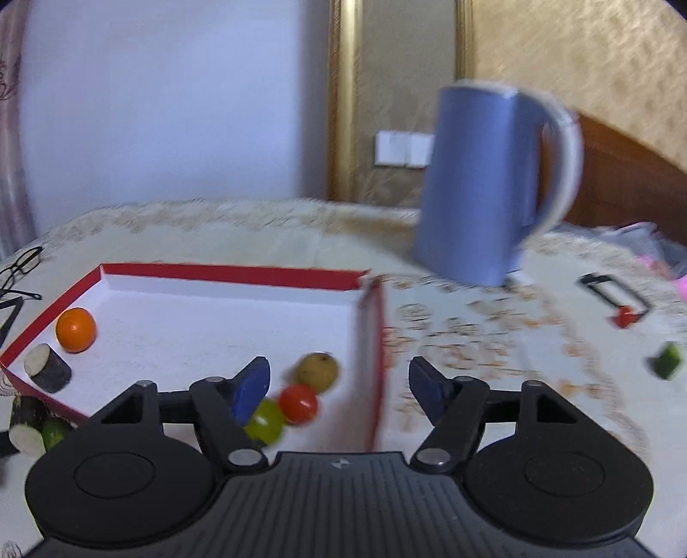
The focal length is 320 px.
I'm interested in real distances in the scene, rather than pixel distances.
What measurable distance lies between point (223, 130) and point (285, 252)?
0.642 metres

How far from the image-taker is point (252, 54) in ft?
2.327

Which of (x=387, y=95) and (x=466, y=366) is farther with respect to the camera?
(x=387, y=95)

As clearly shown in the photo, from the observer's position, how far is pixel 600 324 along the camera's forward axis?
0.272m

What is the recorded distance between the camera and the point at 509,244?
317 millimetres

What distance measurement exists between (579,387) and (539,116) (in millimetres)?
252

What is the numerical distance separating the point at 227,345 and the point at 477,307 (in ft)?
0.782

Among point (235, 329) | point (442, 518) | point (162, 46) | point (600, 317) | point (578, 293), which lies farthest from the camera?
point (162, 46)

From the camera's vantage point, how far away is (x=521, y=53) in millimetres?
683

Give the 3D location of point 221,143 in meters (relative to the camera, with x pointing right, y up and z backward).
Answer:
(-0.349, 0.423, -0.832)

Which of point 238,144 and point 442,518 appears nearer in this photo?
point 442,518

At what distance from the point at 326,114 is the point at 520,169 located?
1.983 feet

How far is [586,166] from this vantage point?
773mm

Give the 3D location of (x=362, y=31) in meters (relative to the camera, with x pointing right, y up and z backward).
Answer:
(0.056, 0.655, -0.630)

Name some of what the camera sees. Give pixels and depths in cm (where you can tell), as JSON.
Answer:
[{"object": "brown fruit", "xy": [317, 371], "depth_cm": 19.5}, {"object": "blue kettle", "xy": [485, 184], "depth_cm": 29.7}, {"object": "red tomato", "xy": [298, 403], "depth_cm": 17.5}, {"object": "red box", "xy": [241, 272], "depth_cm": 29.0}, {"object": "green fruit", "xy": [266, 420], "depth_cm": 15.5}, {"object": "dark cut cylinder", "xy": [47, 368]}]

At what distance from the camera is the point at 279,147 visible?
85.3 centimetres

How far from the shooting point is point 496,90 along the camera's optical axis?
0.254 m

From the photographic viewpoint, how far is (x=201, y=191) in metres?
0.894
